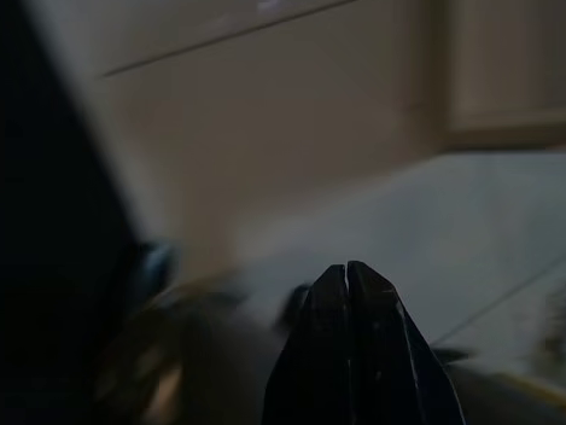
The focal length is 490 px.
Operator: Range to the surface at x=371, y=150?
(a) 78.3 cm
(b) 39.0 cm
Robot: a
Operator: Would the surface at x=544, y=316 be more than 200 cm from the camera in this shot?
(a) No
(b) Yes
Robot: a
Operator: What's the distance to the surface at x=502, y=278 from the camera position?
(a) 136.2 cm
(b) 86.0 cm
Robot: b
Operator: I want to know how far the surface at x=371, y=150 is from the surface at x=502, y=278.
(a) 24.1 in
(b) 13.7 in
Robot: b
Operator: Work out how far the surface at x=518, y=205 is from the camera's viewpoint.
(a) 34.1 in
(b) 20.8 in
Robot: a
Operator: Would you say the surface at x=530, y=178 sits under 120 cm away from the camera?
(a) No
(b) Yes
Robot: b
